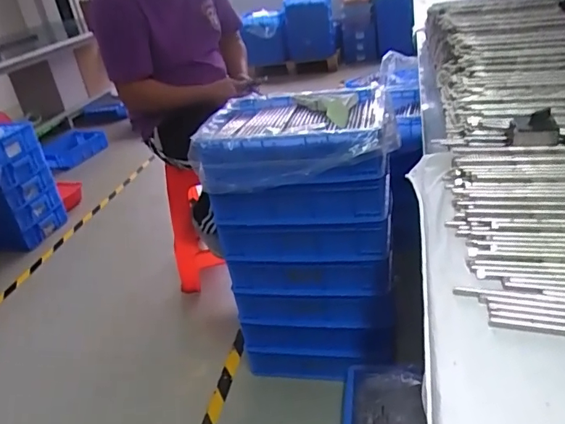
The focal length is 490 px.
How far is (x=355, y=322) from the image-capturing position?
46.46 inches

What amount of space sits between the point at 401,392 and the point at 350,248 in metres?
0.34

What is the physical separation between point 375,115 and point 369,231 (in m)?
0.26

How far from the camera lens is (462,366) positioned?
1.331 feet

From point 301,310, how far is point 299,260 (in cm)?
15.5

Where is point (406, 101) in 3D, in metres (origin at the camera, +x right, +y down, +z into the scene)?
(0.419, -0.371, 1.646)

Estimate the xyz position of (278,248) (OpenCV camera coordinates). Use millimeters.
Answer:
(-9, 84, 1138)

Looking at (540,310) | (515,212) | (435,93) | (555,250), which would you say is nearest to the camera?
(540,310)

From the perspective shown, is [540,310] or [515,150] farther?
[515,150]

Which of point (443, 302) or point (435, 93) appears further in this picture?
point (435, 93)

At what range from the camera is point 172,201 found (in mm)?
1715

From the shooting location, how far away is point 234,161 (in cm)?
107.2

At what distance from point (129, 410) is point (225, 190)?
0.98 m

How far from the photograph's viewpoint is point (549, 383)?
383 millimetres

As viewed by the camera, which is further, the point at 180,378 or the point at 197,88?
the point at 180,378

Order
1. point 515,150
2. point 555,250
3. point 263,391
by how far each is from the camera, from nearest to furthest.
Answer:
point 555,250 < point 515,150 < point 263,391

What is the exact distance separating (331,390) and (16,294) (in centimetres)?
140.7

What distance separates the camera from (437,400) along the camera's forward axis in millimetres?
377

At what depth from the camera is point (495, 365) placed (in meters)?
0.40

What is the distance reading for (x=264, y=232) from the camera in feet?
3.70

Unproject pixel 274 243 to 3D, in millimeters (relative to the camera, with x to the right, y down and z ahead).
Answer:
(-19, 72, 1134)

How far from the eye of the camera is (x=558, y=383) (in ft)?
1.26

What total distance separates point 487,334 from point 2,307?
1999mm
